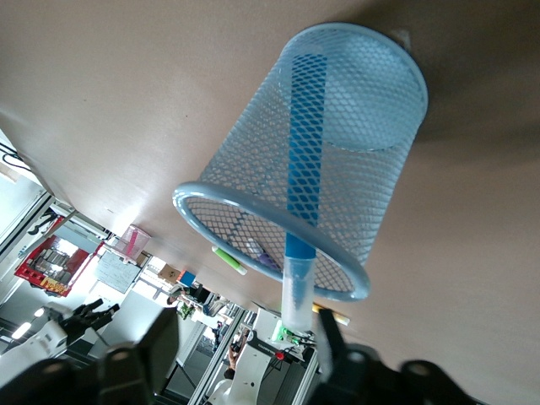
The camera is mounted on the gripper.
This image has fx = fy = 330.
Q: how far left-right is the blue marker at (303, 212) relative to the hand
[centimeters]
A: The left/right displacement of the blue marker at (303, 212) relative to the tool tip is 2.0 cm to the right.
